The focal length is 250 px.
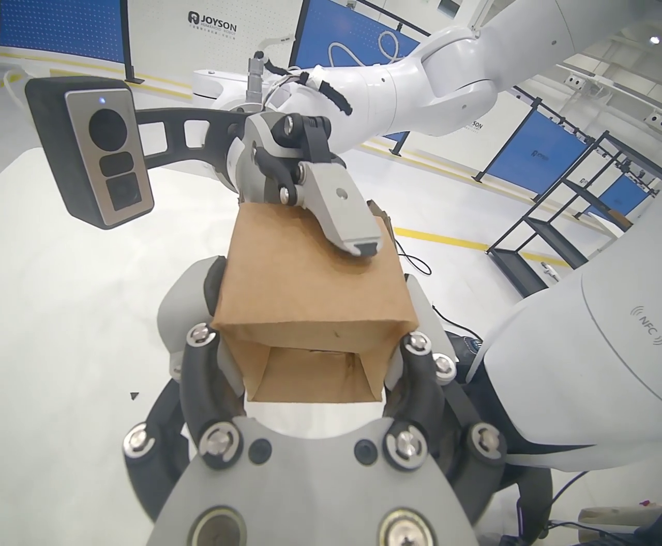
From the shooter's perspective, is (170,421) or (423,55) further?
(423,55)

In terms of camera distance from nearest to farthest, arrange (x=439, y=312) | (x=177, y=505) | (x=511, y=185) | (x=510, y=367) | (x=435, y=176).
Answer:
(x=177, y=505)
(x=510, y=367)
(x=439, y=312)
(x=435, y=176)
(x=511, y=185)

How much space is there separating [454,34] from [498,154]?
3993 millimetres

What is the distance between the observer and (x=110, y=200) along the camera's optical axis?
4.68 inches

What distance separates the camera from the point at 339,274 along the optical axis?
103mm

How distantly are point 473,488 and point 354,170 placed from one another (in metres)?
2.539

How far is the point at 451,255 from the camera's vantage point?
1.865 m

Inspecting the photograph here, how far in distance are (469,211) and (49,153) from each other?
307.0 centimetres

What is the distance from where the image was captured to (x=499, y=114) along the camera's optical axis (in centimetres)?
280.1

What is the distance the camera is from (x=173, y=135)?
160mm

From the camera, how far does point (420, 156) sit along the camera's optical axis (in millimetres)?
3202

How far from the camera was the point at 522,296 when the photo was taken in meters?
1.812

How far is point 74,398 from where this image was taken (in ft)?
0.705

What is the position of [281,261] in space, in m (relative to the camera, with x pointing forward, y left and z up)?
(0.106, 0.015, 0.007)

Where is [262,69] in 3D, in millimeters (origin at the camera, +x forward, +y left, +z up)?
(180, 40, 157)

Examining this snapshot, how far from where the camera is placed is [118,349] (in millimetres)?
255

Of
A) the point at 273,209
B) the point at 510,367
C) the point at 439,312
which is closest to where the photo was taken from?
the point at 273,209

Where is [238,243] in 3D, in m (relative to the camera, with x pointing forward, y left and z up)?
(0.114, 0.036, 0.016)

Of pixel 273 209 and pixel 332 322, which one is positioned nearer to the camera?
pixel 332 322

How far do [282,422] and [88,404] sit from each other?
7.37 inches

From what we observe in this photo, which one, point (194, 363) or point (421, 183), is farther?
point (421, 183)

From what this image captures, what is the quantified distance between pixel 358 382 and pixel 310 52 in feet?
9.766

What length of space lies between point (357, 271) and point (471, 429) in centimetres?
6.5
